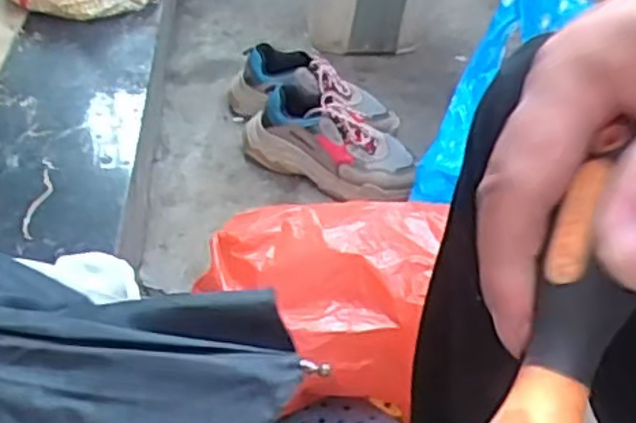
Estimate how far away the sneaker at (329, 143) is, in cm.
114.7
